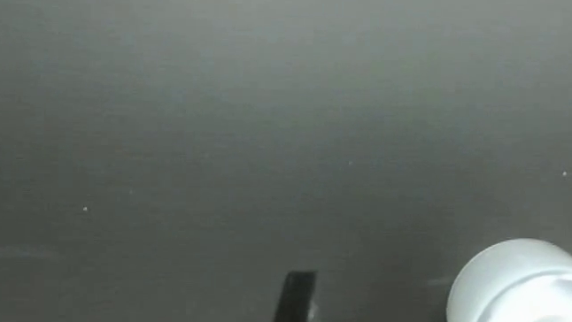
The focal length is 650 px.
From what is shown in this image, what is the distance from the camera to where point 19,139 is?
10.40 inches

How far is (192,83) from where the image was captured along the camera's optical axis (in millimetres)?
255

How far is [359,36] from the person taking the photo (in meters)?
0.246

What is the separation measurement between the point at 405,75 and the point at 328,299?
92 millimetres

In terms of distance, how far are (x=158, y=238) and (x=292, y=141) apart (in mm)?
65

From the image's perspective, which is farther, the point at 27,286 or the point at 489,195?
the point at 27,286

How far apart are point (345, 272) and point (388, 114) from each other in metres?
0.064

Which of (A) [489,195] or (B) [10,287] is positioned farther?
(B) [10,287]

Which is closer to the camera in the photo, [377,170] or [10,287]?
[377,170]

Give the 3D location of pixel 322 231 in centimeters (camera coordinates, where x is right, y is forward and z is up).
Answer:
(1.5, 25.4, -2.8)

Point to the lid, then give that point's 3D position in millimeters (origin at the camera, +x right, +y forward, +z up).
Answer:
[515,292], at (74, 200, -42)

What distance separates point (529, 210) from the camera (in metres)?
0.243

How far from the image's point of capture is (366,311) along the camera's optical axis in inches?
10.01

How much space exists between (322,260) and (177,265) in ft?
0.188

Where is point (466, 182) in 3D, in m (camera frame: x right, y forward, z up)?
(0.070, 0.245, -0.008)

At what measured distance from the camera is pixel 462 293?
0.767 ft

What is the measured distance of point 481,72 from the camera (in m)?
0.241

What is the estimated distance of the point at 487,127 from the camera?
243 mm
